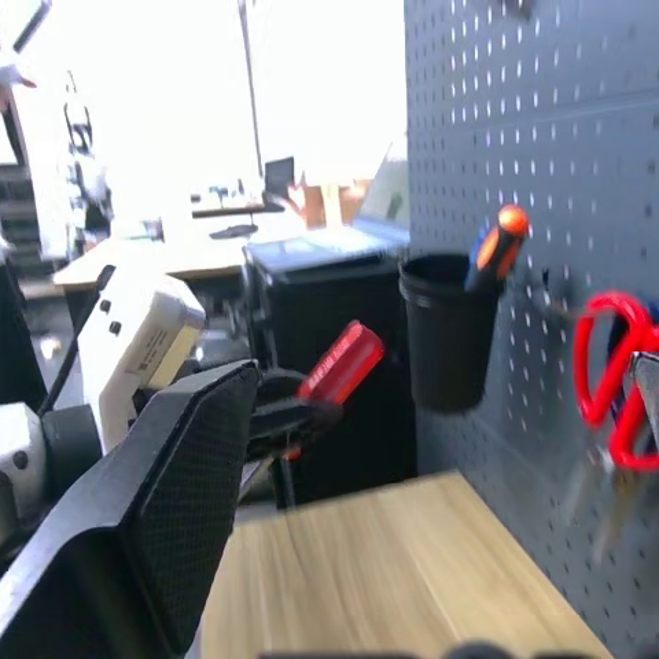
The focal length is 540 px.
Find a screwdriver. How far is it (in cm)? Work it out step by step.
Pixel: (500, 247)
Edge pixels: (478, 290), (519, 208)
Apparent span = √((519 − 478)² + (290 − 208)²) = 92 px
Physical span ≈ 6.4 cm
Distance = focal length × physical span / apparent span = 540 × 6.4 / 92 = 37.6 cm
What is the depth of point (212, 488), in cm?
8.0
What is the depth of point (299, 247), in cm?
92.7
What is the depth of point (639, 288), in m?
0.31
